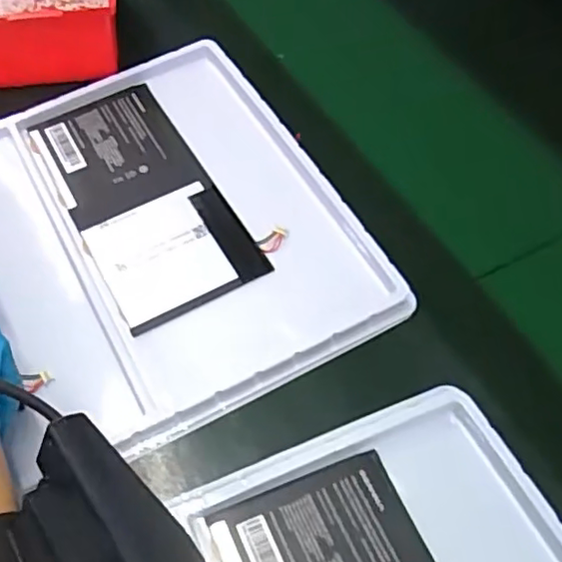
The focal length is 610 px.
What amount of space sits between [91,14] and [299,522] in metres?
0.332

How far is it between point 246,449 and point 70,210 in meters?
0.180

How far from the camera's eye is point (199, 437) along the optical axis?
12.84 inches

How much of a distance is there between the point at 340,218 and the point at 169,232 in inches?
4.06

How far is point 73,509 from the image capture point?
0.644 ft

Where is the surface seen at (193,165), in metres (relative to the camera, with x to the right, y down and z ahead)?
(-0.060, -0.076, 0.394)

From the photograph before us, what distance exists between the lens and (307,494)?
31.2cm

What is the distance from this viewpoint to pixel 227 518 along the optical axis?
0.302 metres

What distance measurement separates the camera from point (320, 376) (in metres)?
0.353

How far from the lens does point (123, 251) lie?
0.357 m

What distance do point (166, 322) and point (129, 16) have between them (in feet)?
0.964

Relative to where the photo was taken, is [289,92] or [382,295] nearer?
[382,295]

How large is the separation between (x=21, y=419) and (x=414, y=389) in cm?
21.2

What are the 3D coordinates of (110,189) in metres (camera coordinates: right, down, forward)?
(-0.112, -0.059, 0.380)

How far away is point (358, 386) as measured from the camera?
13.86 inches

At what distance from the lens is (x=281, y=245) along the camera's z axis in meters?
0.377

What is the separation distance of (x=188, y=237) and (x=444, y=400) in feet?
0.545

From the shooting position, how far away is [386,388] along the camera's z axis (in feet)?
1.159

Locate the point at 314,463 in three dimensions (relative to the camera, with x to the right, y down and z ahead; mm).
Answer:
(13, 92, 322)
